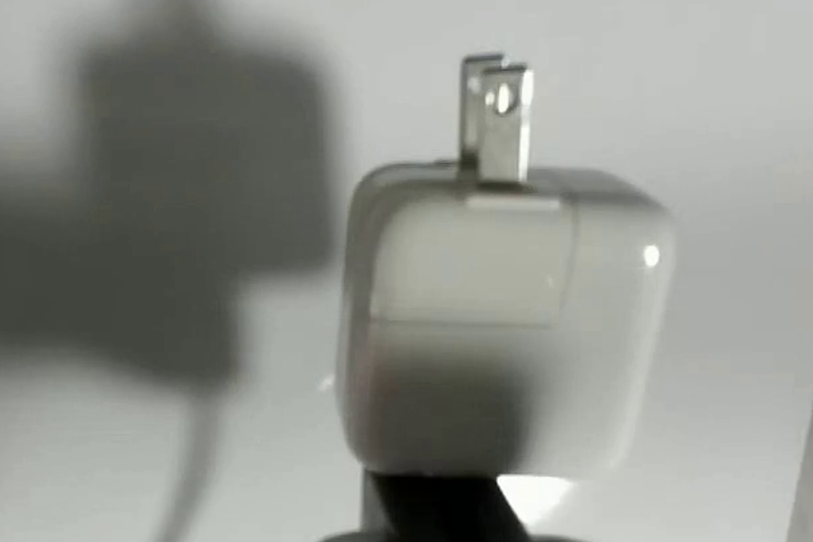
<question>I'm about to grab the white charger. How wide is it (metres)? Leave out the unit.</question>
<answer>0.046</answer>
